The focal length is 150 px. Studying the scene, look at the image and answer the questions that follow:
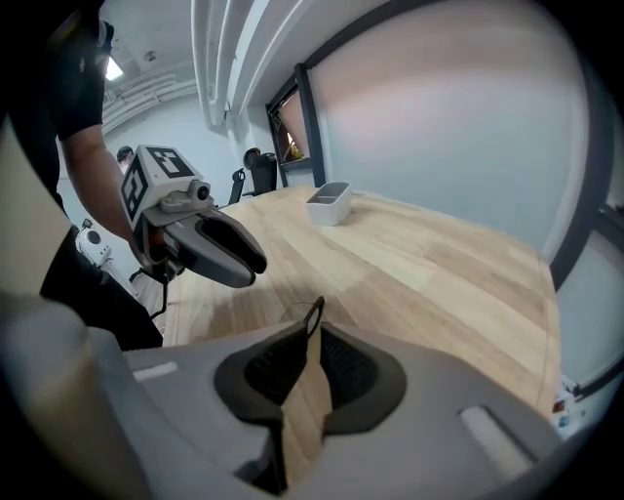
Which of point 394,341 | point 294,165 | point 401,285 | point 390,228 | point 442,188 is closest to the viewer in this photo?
point 394,341

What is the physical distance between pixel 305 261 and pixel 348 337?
20.4 centimetres

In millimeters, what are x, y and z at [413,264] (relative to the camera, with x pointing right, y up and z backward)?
(166, -27, -219)

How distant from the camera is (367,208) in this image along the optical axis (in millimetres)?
454

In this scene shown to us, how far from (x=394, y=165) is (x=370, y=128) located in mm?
291

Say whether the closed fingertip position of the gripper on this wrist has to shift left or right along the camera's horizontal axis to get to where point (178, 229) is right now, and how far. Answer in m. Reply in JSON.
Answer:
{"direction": "left", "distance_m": 0.127}

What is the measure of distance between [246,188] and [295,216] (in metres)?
2.114

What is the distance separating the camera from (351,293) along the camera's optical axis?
0.650 ft

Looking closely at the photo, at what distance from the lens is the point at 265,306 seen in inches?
7.94

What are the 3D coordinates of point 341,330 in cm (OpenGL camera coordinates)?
(1.8, -5.5, -9.0)

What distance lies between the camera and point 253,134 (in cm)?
155.8

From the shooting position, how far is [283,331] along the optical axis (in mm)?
88

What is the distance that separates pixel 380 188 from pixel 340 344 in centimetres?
105.5

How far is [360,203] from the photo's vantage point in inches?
19.82

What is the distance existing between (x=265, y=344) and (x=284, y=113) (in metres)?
2.154

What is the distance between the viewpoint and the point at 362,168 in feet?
3.162

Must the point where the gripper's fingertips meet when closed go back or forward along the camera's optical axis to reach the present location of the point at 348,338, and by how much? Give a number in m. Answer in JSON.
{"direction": "back", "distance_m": 0.030}

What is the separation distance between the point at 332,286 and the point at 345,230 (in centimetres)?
17.5

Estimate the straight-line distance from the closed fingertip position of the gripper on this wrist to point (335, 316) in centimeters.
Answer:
8.1

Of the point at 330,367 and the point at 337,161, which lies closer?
the point at 330,367

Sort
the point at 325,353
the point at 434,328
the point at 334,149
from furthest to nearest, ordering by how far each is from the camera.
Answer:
the point at 334,149 > the point at 434,328 > the point at 325,353

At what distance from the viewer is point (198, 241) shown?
4.78 inches

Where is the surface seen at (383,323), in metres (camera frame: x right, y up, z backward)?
(0.081, -0.089, -0.152)

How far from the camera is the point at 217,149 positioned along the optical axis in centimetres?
197.3

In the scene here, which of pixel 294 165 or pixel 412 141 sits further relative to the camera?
pixel 294 165

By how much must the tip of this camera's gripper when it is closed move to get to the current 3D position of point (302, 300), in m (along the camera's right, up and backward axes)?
(-0.010, -0.021, -0.096)

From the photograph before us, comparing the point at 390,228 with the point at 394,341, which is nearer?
the point at 394,341
